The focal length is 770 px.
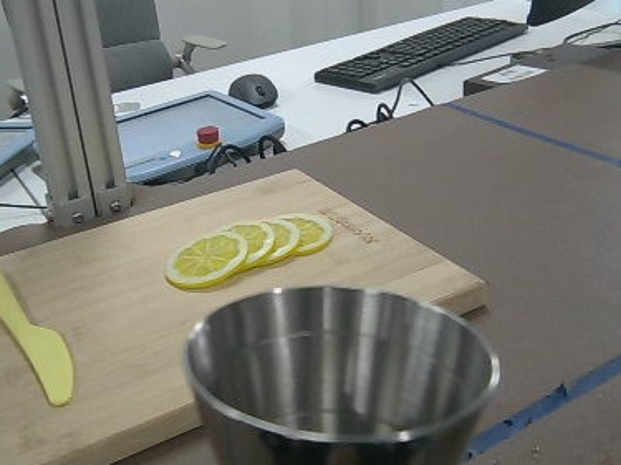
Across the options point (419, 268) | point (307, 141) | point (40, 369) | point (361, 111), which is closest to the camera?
point (40, 369)

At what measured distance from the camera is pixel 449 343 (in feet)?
0.444

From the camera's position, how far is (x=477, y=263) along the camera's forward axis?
0.540 m

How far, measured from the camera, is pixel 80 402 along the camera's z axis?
1.335 feet

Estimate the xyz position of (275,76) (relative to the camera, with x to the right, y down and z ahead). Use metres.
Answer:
(-0.062, -0.277, 1.356)

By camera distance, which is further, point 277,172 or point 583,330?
point 277,172

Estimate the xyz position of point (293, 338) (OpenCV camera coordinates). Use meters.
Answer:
(-0.003, 0.020, 0.144)

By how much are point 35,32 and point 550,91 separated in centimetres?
55.2

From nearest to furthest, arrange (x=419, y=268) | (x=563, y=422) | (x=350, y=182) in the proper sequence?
(x=563, y=422) → (x=419, y=268) → (x=350, y=182)

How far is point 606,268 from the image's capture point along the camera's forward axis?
0.525 metres

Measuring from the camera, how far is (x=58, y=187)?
60.6 centimetres

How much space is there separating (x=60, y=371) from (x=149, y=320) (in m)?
0.066

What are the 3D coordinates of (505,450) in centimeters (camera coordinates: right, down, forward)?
(9.5, 10.6, 38.4)

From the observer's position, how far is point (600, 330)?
1.523ft

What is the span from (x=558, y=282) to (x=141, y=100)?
0.944 meters

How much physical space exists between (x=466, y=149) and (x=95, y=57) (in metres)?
0.347

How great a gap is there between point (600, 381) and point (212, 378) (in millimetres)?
345

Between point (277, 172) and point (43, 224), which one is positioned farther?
point (277, 172)

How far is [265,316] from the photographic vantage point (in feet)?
0.461

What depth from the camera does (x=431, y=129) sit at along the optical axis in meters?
0.776

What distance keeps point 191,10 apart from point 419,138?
212.8 centimetres

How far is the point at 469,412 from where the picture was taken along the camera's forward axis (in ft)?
0.362

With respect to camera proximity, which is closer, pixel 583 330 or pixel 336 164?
pixel 583 330
